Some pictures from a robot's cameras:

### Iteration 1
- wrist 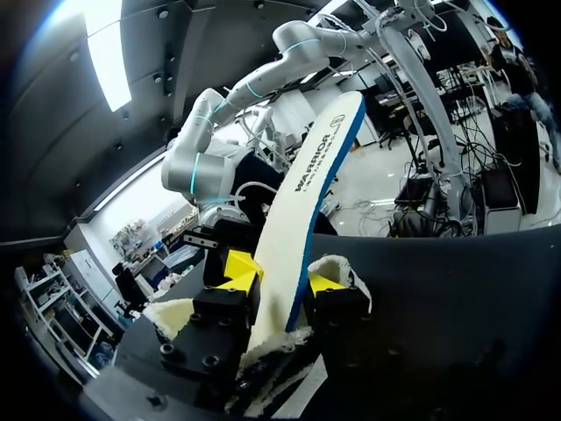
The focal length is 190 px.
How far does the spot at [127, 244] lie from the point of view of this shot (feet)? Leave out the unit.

10.7


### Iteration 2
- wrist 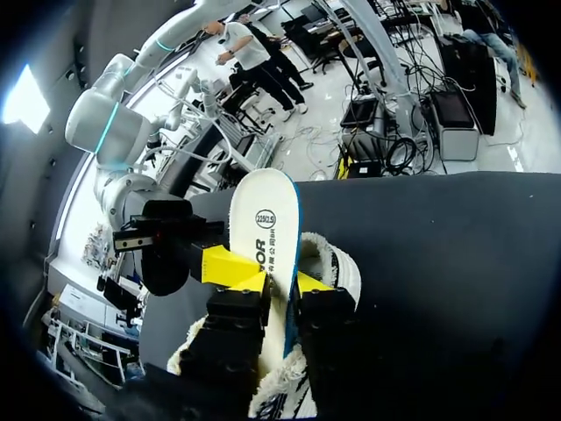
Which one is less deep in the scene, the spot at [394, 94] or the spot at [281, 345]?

spot at [281, 345]


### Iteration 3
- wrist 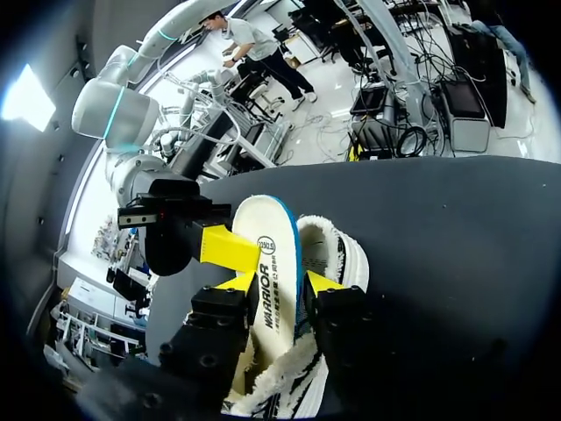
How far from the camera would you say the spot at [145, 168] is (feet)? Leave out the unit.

0.6

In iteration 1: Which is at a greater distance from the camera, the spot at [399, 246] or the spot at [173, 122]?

spot at [173, 122]

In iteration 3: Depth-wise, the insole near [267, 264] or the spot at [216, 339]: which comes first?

spot at [216, 339]

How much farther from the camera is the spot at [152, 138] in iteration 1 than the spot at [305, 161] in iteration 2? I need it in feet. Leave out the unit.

6.3

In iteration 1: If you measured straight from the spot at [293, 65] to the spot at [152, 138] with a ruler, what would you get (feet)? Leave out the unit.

15.1

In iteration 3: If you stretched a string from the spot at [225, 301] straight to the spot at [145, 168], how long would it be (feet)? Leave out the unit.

0.7

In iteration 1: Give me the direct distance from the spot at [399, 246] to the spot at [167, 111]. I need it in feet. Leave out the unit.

15.6

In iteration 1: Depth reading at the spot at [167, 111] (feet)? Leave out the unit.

10.8

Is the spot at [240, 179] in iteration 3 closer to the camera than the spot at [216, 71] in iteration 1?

Yes.

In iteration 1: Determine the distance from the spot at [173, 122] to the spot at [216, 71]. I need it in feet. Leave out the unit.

5.2

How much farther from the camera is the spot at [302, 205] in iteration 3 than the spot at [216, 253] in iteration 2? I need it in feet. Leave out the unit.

0.3

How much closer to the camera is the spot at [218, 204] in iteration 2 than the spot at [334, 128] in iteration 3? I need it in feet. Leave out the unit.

3.6

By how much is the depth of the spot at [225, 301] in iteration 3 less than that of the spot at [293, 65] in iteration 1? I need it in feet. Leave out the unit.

1.1

